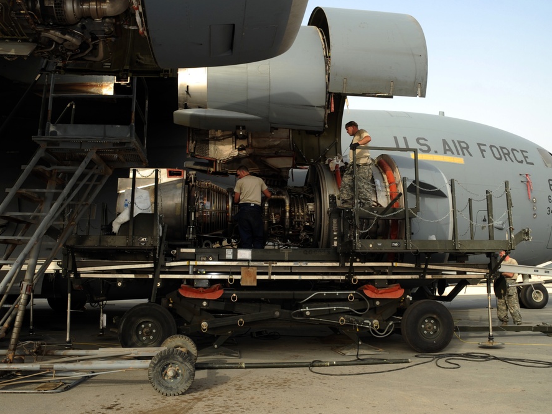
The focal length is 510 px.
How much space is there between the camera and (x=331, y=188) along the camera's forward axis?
27.2 feet

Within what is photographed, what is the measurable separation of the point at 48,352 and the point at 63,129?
2914 mm

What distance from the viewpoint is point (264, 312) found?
750cm

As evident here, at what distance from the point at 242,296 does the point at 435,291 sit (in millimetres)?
4780

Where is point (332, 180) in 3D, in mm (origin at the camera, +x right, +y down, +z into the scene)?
(925, -427, 8391)

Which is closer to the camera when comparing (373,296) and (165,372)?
(165,372)

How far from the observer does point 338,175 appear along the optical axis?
8.45m

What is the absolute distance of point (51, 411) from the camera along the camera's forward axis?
482 cm

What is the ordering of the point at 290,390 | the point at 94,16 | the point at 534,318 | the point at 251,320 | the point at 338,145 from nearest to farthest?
the point at 94,16 → the point at 290,390 → the point at 251,320 → the point at 338,145 → the point at 534,318

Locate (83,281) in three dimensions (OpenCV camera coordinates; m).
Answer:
(-2.91, 1.13, 7.68)

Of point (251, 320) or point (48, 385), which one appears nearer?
point (48, 385)

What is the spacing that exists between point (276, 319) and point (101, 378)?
2593 mm

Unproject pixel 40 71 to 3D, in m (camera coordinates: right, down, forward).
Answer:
(-3.13, -1.80, 6.78)

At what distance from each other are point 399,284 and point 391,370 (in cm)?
170

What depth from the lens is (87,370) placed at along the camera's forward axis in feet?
18.3

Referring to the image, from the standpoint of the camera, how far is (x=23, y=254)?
19.6 feet

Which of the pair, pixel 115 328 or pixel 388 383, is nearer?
pixel 388 383

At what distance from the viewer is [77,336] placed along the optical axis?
973cm

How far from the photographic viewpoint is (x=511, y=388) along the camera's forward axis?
5.68m

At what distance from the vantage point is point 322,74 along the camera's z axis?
26.8 feet

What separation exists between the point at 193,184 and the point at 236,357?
110 inches

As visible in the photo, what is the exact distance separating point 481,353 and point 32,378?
6238mm

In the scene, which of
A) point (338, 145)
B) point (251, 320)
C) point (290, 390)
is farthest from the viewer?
point (338, 145)
